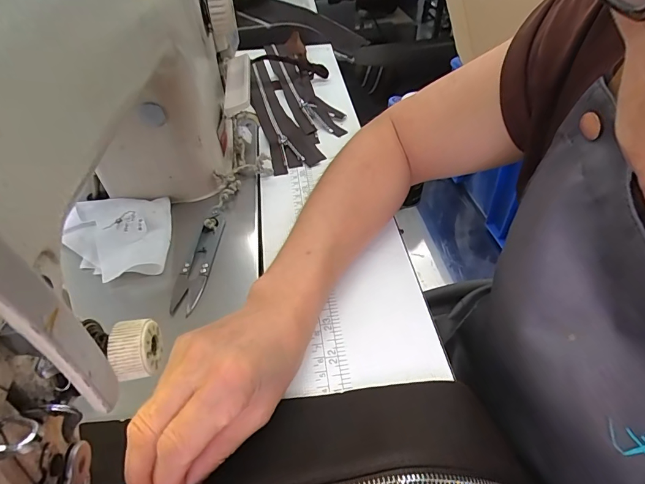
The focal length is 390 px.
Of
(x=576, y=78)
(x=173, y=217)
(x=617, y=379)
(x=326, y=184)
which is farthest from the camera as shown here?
(x=173, y=217)

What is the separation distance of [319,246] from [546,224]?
14.0 centimetres

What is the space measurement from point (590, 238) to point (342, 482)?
18.2 cm

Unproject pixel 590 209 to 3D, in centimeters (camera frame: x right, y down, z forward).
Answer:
(14.2, -1.7, 20.8)

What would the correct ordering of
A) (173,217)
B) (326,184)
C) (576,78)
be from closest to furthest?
(576,78), (326,184), (173,217)

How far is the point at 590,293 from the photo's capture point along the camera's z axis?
0.678 ft

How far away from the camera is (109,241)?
1.075 feet

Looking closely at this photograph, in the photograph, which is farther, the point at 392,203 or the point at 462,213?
the point at 462,213

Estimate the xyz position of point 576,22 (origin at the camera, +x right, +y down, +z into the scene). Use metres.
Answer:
(0.143, -0.123, 0.222)

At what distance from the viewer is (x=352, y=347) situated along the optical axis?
0.27 meters

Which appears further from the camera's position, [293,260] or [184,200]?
[184,200]

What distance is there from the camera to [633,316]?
0.588 ft

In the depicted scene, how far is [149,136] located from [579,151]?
30.5cm

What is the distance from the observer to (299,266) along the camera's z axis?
0.27 metres

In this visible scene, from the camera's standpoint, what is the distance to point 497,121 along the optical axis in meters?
0.28

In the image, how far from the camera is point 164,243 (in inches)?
12.97

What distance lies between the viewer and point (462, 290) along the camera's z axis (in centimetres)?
50.3

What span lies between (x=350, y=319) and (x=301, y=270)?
5.7cm

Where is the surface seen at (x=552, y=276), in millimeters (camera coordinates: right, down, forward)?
(129, 19, 220)

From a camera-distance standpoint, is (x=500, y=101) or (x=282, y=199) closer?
(x=500, y=101)

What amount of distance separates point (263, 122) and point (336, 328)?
283 millimetres

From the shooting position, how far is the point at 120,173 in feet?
1.13

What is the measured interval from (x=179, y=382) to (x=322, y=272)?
11.3 cm
